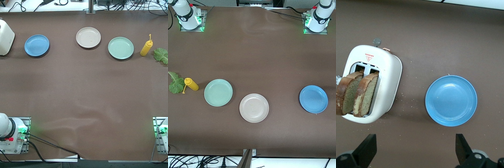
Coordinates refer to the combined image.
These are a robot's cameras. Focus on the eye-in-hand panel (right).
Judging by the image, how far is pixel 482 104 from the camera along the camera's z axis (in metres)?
0.53

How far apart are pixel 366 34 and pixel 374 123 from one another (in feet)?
1.16

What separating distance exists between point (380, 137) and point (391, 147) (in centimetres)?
5.8

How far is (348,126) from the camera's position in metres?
0.55

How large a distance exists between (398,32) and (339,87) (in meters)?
0.32

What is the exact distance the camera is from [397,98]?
0.54m

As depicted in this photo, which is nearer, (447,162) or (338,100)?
(338,100)

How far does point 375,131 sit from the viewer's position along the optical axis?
55.1 cm

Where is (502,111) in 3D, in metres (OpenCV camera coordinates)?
(0.336, 0.113, 0.533)

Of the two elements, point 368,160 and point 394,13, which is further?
point 394,13

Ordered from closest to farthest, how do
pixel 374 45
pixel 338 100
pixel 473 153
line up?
pixel 473 153
pixel 338 100
pixel 374 45

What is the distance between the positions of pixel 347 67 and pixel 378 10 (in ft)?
0.91

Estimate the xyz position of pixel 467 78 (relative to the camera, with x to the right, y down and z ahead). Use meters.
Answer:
(0.188, -0.021, 0.529)

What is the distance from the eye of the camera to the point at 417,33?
525mm

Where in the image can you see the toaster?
[387,80]

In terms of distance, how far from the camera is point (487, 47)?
521 millimetres

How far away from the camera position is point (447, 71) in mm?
530

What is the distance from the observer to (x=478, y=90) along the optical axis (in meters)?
0.53
